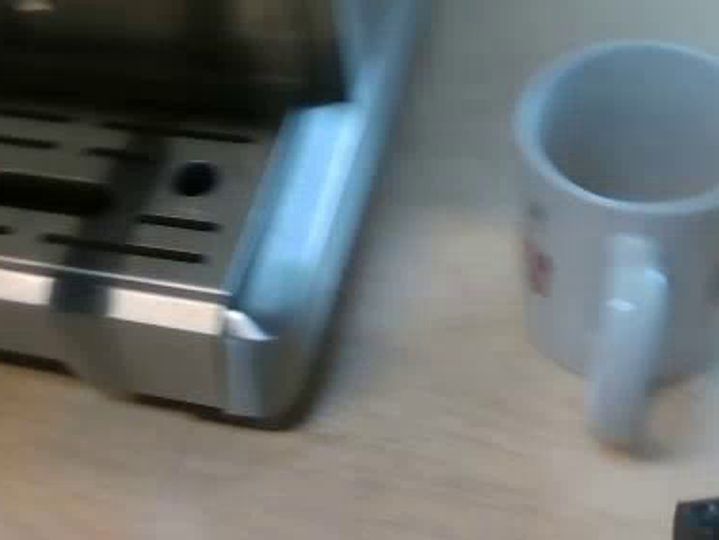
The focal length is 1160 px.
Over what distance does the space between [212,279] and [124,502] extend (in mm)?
89

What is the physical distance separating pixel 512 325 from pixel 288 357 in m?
0.10

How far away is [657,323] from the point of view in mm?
374

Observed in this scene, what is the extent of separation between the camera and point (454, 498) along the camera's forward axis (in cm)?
41.5

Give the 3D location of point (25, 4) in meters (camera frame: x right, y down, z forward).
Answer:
(-0.120, -0.095, 0.422)

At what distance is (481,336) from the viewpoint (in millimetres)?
462

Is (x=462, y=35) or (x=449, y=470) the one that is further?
(x=462, y=35)

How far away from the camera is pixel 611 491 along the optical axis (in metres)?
0.41

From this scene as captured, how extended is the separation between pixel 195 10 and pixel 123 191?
7.9 cm

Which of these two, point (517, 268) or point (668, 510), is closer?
point (668, 510)

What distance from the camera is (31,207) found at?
1.509ft

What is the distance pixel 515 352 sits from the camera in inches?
17.94

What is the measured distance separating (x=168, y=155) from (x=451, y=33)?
0.617ft

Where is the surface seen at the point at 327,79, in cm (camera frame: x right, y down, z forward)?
(-1.3, -7.7, 48.0)

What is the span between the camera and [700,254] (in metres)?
0.39

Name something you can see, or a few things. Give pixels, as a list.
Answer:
- white mug [641,195]

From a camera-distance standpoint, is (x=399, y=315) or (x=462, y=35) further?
(x=462, y=35)

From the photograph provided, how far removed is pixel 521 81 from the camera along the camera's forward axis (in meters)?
0.56
